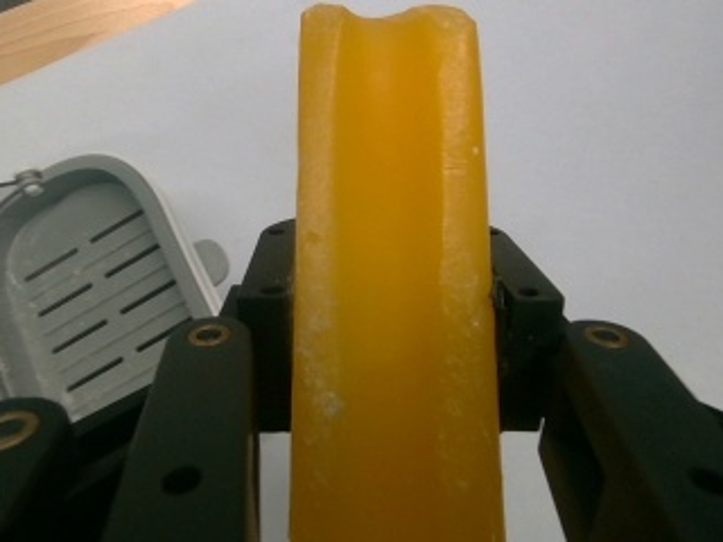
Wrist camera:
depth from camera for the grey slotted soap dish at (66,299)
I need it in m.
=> The z-distance from the camera to the grey slotted soap dish at (66,299) is 0.189m.
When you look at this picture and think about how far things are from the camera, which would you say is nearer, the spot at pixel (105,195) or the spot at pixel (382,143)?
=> Of the spot at pixel (105,195) and the spot at pixel (382,143), the one in front from the camera's view is the spot at pixel (382,143).
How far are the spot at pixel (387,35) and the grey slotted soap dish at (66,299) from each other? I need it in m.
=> Straight-line distance, the spot at pixel (387,35) to the grey slotted soap dish at (66,299): 0.165m.
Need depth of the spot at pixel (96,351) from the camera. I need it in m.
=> In this image, the depth of the spot at pixel (96,351) is roughly 0.183m.
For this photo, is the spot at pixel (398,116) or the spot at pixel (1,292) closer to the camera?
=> From the camera's viewpoint, the closer of the spot at pixel (398,116) and the spot at pixel (1,292) is the spot at pixel (398,116).
